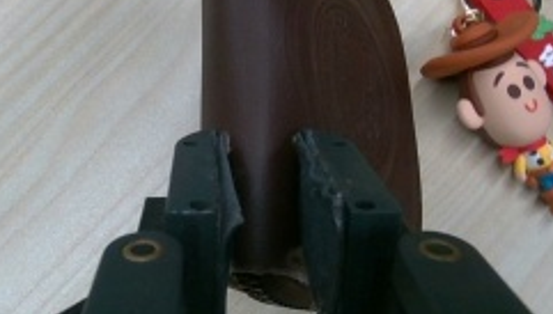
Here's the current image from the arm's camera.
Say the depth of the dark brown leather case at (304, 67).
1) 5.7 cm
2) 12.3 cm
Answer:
2
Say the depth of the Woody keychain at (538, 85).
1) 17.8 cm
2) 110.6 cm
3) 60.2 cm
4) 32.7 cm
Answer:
1
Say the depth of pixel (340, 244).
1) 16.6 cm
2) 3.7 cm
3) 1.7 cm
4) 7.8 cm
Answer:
4
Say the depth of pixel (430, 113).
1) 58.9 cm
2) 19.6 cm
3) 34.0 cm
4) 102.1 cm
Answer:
2
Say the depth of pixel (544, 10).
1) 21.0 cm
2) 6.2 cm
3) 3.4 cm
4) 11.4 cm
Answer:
1
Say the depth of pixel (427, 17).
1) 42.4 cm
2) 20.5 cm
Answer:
2
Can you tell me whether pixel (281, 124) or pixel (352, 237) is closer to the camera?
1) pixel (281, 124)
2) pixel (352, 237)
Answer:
2
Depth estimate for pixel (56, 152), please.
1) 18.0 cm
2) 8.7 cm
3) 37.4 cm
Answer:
1
